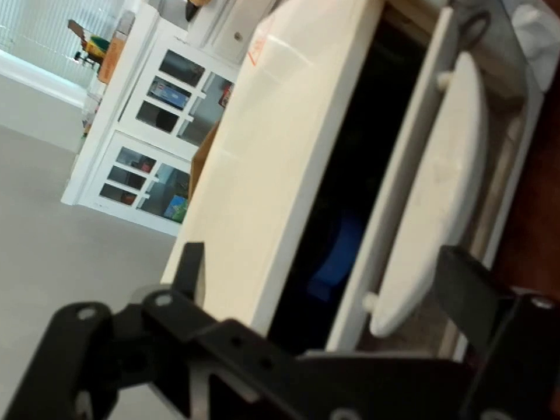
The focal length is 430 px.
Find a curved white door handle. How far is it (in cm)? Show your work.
Pixel: (434, 192)
Opposite edges: (400, 325), (481, 82)
Size in the image = sqrt((481 - 400)^2 + (325 - 82)^2) = 256 px
True size: about 12.1 cm
Depth = focal length * true size / size in the image = 430 * 12.1 / 256 = 20.3 cm
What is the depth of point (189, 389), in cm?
9.9
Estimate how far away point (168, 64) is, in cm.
192.3
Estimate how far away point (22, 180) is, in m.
2.248
